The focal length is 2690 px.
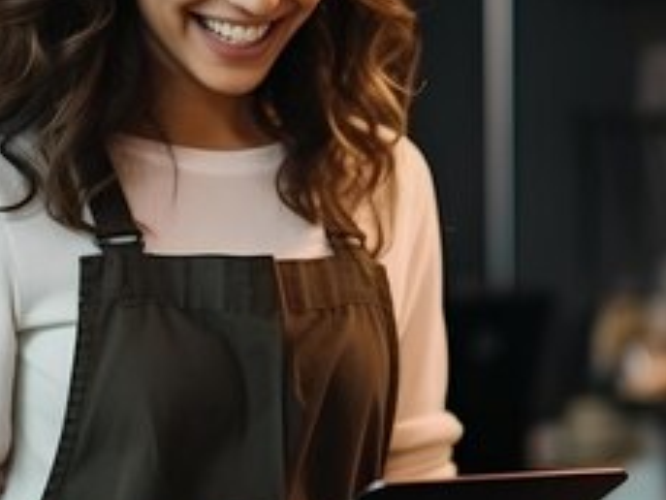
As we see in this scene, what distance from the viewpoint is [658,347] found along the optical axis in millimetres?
4463

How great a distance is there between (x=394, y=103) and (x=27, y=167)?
0.45 meters

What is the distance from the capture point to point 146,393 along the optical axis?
2.66m

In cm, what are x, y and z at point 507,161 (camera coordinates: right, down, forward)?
(30, -15, 469)

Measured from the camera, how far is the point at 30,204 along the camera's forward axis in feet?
8.76

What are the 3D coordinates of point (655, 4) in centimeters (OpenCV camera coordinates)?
(54, -41, 449)

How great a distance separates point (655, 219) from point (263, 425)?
74.1 inches

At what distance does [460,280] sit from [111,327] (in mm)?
2700

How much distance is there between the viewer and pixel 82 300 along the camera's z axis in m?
2.67

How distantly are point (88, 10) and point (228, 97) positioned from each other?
0.20m

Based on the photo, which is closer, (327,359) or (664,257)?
(327,359)

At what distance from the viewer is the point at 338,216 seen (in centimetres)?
283

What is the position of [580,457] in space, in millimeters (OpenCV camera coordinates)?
(417, 351, 4559)

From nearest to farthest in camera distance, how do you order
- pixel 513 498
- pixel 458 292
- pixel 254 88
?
pixel 513 498 → pixel 254 88 → pixel 458 292

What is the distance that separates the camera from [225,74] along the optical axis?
2.66m

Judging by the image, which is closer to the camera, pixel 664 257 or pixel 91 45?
pixel 91 45

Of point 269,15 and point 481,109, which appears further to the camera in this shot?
point 481,109

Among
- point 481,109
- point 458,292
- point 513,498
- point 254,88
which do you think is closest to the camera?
point 513,498

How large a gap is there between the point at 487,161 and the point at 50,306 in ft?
9.51

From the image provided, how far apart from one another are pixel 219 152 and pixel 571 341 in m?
1.86

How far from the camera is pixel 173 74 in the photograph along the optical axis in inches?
110

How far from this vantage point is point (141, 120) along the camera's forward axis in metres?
2.79

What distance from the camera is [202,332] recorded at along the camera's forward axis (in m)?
2.72
